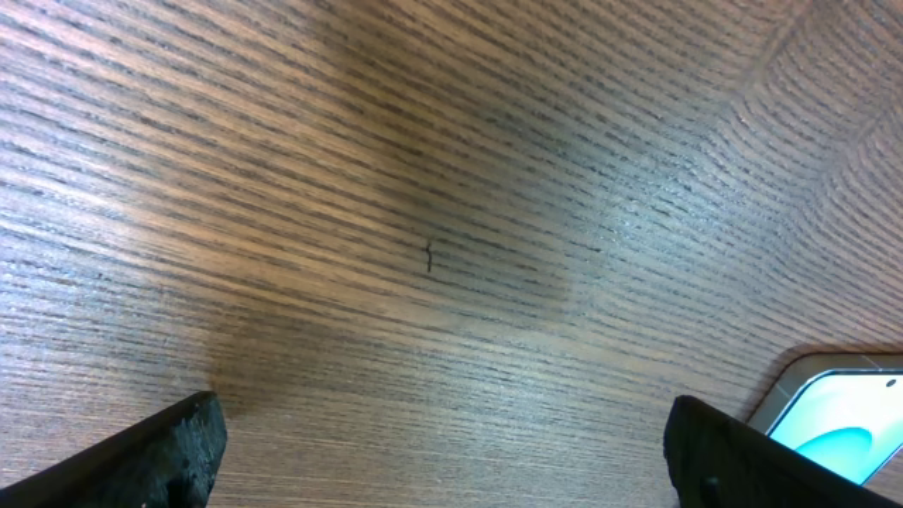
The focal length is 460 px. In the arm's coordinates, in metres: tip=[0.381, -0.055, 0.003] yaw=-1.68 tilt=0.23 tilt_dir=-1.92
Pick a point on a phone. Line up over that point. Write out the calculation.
Phone: pixel (828, 414)
Going straight down, the gripper lands at: (434, 368)
Gap right in the picture: about 0.126 m
Gap up in the picture: about -0.038 m
Picture right, in the arm's axes = (cos(yaw), sin(yaw)) = (cos(-1.68), sin(-1.68)) = (-0.109, -0.994)
Picture up, in the arm's axes = (-sin(yaw), cos(yaw)) = (0.994, -0.109)
Move = gap right * picture right + gap up * picture up = 0.126 * (-0.109, -0.994) + (-0.038) * (0.994, -0.109) = (-0.052, -0.121) m
New position = tip + move = (0.381, -0.055) + (-0.052, -0.121) = (0.329, -0.176) m
Distance to move = sqrt((-0.052)^2 + (-0.121)^2) = 0.132 m
Already lined up (within 0.02 m)? 0.132 >= 0.02, so no
